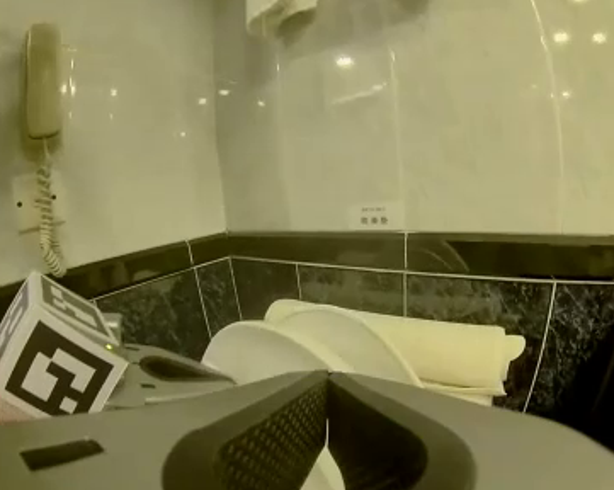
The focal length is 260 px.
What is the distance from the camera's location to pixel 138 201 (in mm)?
483

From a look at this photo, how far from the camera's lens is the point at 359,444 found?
0.267ft

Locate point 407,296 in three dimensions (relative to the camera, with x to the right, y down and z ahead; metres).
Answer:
(0.170, 0.089, 0.412)

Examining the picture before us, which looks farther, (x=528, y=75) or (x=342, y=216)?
(x=342, y=216)

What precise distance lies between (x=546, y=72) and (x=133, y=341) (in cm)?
84.5

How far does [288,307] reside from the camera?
1.630ft

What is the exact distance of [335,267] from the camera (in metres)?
0.487

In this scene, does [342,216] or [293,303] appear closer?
[342,216]

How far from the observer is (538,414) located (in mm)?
298

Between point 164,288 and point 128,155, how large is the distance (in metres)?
0.288

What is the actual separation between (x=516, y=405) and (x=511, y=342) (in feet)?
0.574

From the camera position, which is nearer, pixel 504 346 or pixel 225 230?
pixel 504 346

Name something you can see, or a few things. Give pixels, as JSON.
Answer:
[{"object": "wall telephone", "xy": [41, 91]}]

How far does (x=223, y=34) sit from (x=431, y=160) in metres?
0.608

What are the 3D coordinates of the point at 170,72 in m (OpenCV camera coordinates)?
(-0.322, -0.396, 0.500)

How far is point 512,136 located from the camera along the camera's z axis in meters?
0.270

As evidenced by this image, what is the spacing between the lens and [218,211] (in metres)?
0.643

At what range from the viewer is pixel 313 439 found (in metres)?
0.093
